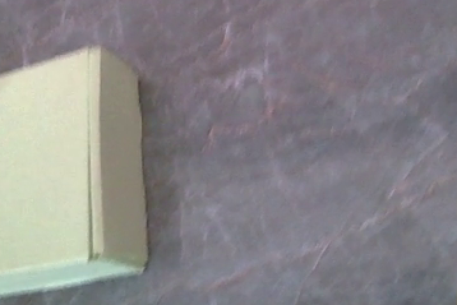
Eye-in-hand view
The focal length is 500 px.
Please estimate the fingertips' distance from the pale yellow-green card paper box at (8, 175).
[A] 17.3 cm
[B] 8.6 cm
A
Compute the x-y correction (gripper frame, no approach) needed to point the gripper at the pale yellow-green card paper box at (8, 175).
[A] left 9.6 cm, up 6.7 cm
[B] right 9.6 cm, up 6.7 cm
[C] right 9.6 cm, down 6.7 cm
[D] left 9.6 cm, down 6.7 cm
D
